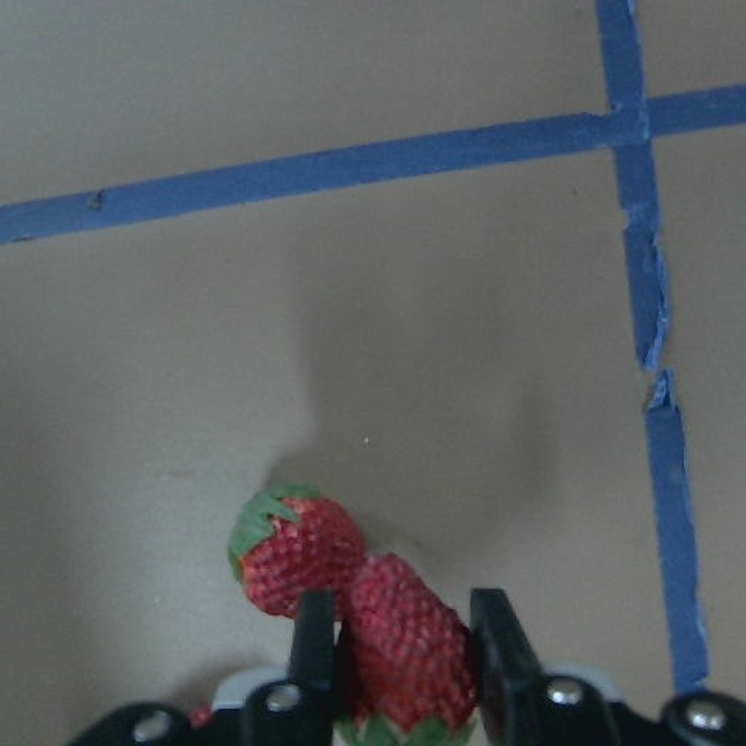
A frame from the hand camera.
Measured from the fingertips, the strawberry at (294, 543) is 31 mm away.
